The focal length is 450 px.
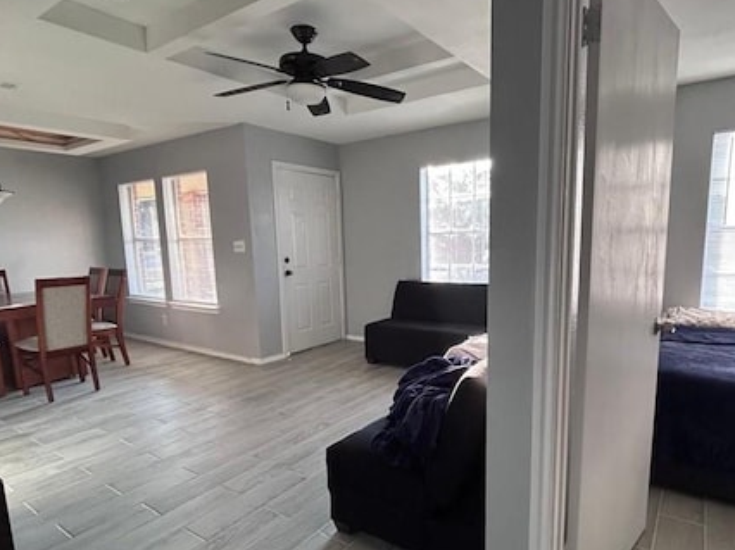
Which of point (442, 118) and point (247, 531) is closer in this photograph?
point (247, 531)

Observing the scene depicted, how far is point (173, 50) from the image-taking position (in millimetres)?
2998

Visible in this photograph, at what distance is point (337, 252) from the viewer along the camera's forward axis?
569 cm

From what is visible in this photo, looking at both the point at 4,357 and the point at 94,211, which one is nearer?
the point at 4,357

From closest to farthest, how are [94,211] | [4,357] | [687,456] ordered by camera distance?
[687,456] < [4,357] < [94,211]

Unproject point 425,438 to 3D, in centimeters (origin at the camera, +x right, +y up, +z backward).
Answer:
(23, -63, -165)

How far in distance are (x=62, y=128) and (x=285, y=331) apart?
296 cm

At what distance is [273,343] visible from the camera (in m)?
4.91

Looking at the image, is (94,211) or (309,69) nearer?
(309,69)

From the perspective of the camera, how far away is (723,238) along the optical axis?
3.42 metres

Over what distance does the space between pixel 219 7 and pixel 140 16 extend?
621mm

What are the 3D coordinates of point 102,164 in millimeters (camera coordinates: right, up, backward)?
(-3556, 1467, -6594)

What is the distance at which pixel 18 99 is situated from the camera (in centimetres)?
400

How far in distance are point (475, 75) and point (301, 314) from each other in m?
3.13

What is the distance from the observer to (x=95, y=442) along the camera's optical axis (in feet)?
10.1

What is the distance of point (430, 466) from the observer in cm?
159

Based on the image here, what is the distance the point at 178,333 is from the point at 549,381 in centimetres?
535

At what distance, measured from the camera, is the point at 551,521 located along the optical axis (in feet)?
3.91

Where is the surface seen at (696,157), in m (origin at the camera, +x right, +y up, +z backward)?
(2.69, 0.95, -3.48)

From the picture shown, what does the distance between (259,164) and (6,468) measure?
3.22 metres

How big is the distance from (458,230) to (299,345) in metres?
2.24

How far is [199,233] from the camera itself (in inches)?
215

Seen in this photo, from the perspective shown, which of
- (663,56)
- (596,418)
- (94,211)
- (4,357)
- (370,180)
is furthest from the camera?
(94,211)
